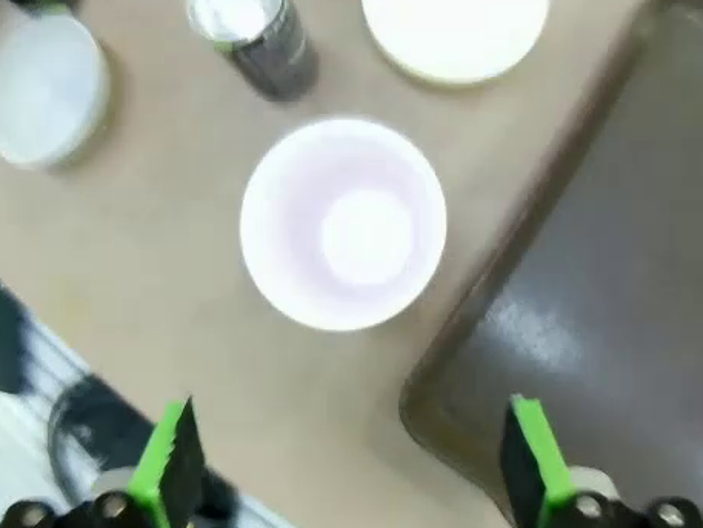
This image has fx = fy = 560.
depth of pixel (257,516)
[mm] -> 524 mm
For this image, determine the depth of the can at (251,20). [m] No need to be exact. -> 0.26 m
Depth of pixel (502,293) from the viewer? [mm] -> 353 mm
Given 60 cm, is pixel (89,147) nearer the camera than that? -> yep
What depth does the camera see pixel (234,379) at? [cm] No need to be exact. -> 38 cm
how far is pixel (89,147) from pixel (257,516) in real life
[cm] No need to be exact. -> 39 cm
